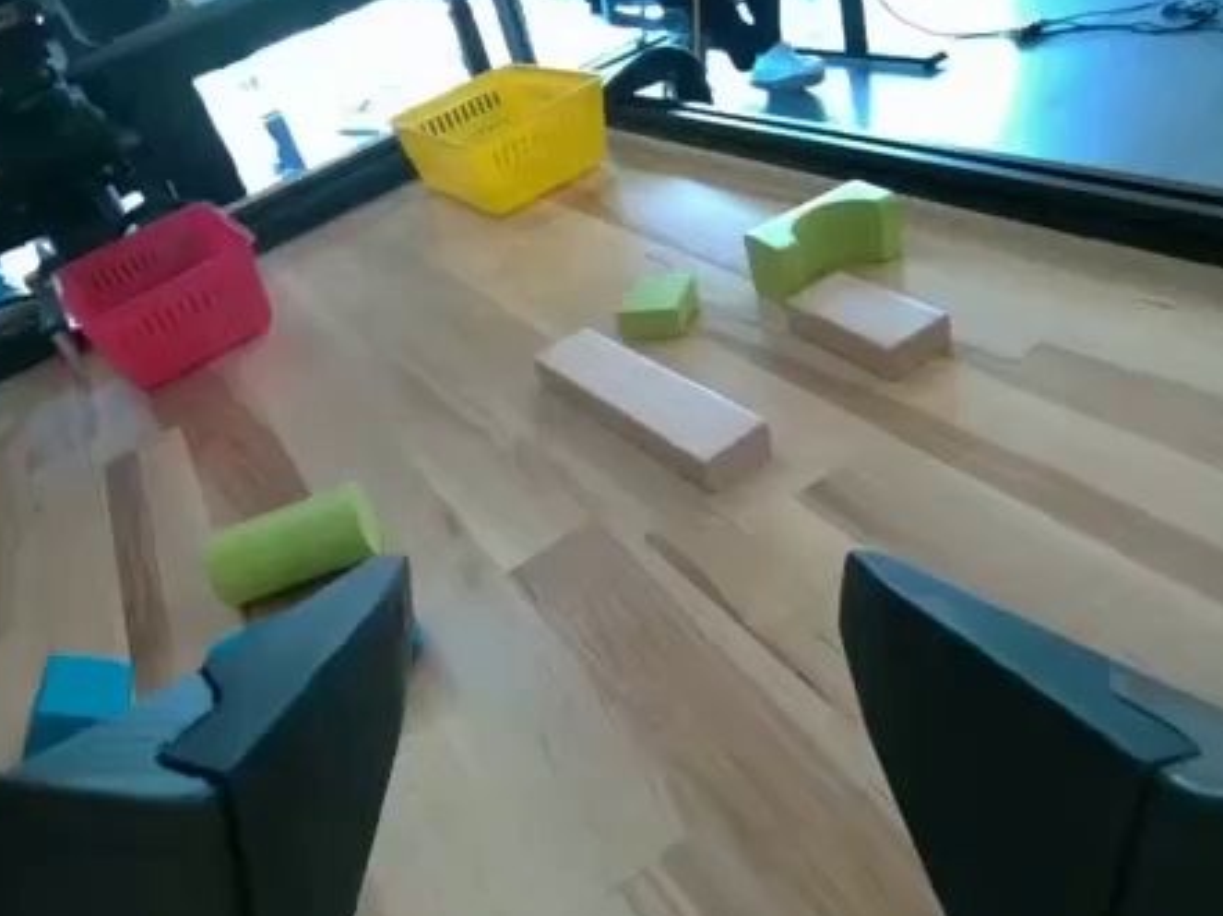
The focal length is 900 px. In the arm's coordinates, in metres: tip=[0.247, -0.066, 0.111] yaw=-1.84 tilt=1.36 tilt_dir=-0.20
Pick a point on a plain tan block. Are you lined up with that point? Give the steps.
Plain tan block: pixel (709, 438)
Going straight down, the gripper lands: below the image
Offset right in the image ≈ 0.013 m
Offset up in the image ≈ 0.183 m
Image right, in the arm's axes = (cos(yaw), sin(yaw)) = (cos(-1.84), sin(-1.84)) = (-0.266, -0.964)
Image up, in the arm's axes = (-sin(yaw), cos(yaw)) = (0.964, -0.266)
Move = offset right × image right + offset up × image up = 0.013 × (-0.266, -0.964) + 0.183 × (0.964, -0.266) = (0.173, -0.061) m
New position = tip + move = (0.247, -0.066) + (0.173, -0.061) = (0.420, -0.127) m
Length of the move = √(0.173² + (-0.061)²) = 0.183 m
Lined up (within 0.02 m)? 0.183 ≥ 0.02, so no
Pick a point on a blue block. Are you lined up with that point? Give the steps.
Blue block: pixel (87, 682)
Going straight down, the gripper lands: below the image
Offset right in the image ≈ -0.217 m
Offset up in the image ≈ 0.134 m
Image right, in the arm's axes = (cos(yaw), sin(yaw)) = (cos(-1.84), sin(-1.84)) = (-0.266, -0.964)
Image up, in the arm's axes = (-sin(yaw), cos(yaw)) = (0.964, -0.266)
Move = offset right × image right + offset up × image up = -0.217 × (-0.266, -0.964) + 0.134 × (0.964, -0.266) = (0.187, 0.174) m
New position = tip + move = (0.247, -0.066) + (0.187, 0.174) = (0.434, 0.108) m
Length of the move = √(0.187² + 0.174²) = 0.255 m
Lined up (within 0.02 m)? 0.255 ≥ 0.02, so no
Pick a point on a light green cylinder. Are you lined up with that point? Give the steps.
Light green cylinder: pixel (308, 541)
Going straight down, the gripper lands: below the image
Offset right in the image ≈ -0.138 m
Offset up in the image ≈ 0.174 m
Image right, in the arm's axes = (cos(yaw), sin(yaw)) = (cos(-1.84), sin(-1.84)) = (-0.266, -0.964)
Image up, in the arm's axes = (-sin(yaw), cos(yaw)) = (0.964, -0.266)
Move = offset right × image right + offset up × image up = -0.138 × (-0.266, -0.964) + 0.174 × (0.964, -0.266) = (0.204, 0.087) m
New position = tip + move = (0.247, -0.066) + (0.204, 0.087) = (0.451, 0.021) m
Length of the move = √(0.204² + 0.087²) = 0.222 m
Lined up (within 0.02 m)? 0.222 ≥ 0.02, so no
